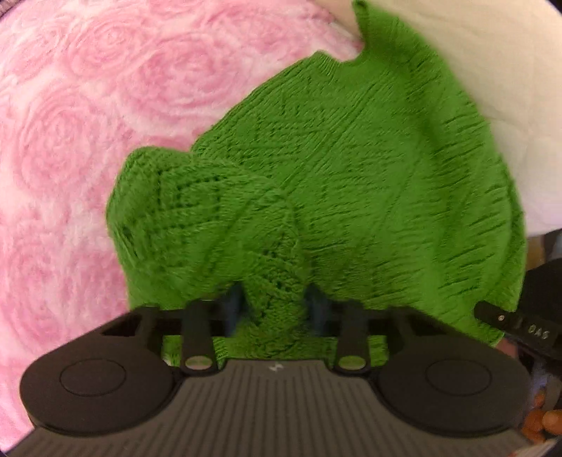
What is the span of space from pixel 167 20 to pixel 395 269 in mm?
353

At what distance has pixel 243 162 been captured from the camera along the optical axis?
0.201 metres

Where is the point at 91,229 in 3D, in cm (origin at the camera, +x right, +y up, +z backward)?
(-15.2, -0.2, -17.5)

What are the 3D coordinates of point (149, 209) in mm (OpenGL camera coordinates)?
(-71, 10, -133)

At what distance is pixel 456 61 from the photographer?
0.192m

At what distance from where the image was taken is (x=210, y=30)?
8.73 inches

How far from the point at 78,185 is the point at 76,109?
0.083 meters

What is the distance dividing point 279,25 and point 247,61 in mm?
77

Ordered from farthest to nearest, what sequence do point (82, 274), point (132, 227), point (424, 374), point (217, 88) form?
point (217, 88), point (82, 274), point (132, 227), point (424, 374)

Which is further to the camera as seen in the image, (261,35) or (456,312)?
(261,35)

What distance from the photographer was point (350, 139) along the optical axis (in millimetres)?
216

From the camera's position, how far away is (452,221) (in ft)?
0.686

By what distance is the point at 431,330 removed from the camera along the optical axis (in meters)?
0.074

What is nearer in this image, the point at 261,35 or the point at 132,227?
the point at 132,227

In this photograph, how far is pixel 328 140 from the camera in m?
0.213

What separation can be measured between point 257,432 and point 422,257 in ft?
0.681

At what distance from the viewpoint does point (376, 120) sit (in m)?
0.223

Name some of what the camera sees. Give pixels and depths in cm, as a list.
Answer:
- pink rose-patterned blanket (77, 123): 18.2 cm
- green knitted sweater (351, 168): 21.1 cm
